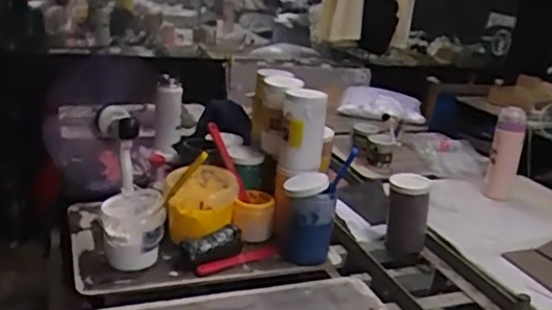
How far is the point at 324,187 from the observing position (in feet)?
3.925

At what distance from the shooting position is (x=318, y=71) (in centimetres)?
263.2

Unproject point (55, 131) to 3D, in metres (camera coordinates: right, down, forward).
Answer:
(-0.747, -0.079, 1.959)

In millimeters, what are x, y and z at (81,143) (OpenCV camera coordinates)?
(-622, -38, 1850)

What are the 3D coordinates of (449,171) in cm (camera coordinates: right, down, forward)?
(56.0, 5.2, 186.7)

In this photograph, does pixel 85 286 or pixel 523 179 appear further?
pixel 523 179

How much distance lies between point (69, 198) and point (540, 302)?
117.8 cm

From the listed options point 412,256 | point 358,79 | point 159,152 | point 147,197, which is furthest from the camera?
point 358,79

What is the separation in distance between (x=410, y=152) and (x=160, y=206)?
3.668 feet

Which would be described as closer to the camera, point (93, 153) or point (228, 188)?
point (228, 188)

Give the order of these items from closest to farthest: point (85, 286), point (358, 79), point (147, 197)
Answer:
point (85, 286) < point (147, 197) < point (358, 79)

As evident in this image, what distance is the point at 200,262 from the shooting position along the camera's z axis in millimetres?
1179

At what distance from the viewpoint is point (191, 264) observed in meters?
1.182

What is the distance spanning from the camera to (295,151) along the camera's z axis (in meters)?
1.274

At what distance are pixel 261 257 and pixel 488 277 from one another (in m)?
0.517

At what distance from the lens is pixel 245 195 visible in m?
1.311

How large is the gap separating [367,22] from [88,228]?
1745mm

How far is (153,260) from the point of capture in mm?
1194

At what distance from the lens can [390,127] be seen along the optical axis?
6.834 ft

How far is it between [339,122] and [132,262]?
1323mm

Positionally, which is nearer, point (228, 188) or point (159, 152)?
point (228, 188)

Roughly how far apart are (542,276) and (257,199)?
672 mm

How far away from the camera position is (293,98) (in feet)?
3.918
